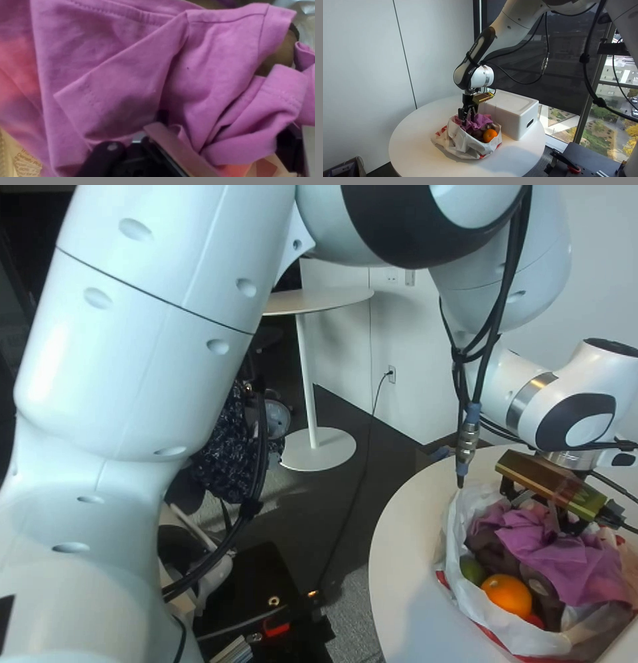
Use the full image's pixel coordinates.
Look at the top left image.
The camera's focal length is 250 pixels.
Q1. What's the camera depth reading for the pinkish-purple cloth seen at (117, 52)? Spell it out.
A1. Fourteen centimetres

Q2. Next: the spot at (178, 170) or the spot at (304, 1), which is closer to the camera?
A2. The spot at (178, 170)

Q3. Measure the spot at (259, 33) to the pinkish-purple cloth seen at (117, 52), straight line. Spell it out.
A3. Seven centimetres

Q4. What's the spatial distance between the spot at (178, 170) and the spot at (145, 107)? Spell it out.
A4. Five centimetres

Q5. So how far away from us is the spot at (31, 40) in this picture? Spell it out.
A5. Fourteen centimetres

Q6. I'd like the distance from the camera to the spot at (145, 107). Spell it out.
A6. Fourteen centimetres

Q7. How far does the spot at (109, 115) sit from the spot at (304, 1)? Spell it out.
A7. Seventeen centimetres

